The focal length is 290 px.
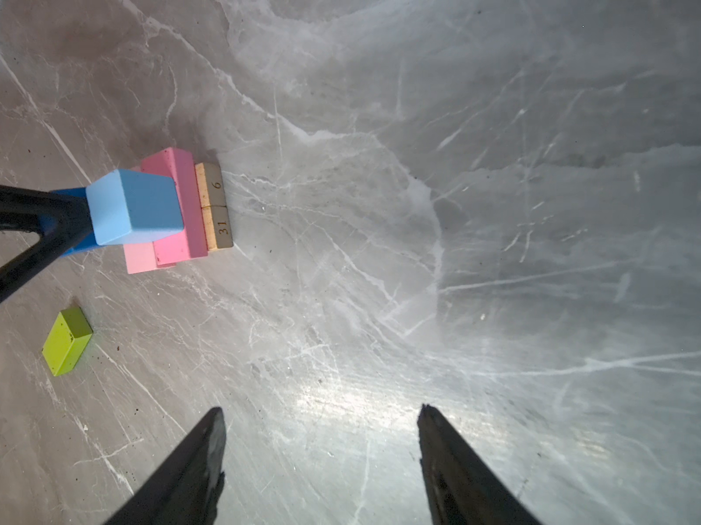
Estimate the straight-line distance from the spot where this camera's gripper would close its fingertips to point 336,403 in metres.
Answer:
0.08

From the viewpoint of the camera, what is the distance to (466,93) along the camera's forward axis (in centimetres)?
13.2

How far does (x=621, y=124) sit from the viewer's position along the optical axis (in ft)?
0.39

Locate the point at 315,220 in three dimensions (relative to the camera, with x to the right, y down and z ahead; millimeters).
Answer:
(-20, -22, 163)

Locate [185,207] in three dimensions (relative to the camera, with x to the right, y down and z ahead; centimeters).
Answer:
(-9.5, -2.9, 16.0)

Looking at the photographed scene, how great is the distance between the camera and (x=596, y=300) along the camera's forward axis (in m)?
0.13

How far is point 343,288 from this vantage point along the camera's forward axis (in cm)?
16.2

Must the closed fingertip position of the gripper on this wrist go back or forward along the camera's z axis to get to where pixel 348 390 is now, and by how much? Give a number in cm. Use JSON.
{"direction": "forward", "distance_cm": 7.3}

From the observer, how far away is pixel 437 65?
0.441ft

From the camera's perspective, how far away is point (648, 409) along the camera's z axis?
0.413 ft

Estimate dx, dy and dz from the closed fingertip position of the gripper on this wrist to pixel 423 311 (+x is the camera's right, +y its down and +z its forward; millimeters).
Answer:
(45, -26, 55)

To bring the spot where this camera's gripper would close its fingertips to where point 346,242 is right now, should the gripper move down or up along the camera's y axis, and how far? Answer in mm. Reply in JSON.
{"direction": "up", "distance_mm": 58}

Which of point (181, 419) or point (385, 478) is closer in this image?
point (385, 478)

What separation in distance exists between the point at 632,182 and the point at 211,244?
0.20 metres

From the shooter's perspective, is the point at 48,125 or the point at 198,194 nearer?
the point at 198,194

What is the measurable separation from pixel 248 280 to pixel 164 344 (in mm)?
100

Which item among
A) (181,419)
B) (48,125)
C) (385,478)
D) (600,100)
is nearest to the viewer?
(600,100)

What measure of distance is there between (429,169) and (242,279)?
12.6cm

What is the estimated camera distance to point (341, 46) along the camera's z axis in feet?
0.48

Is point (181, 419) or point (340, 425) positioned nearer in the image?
point (340, 425)

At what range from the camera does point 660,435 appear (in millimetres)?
126

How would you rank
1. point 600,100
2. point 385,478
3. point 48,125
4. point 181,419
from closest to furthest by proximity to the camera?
point 600,100
point 385,478
point 181,419
point 48,125

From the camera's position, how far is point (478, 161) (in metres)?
0.13

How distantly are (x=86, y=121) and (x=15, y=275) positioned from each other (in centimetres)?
17.9

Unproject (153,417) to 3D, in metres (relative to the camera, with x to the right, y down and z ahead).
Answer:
(-0.163, 0.120, 0.232)

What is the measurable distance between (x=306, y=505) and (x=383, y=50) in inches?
9.74

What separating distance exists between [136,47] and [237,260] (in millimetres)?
165
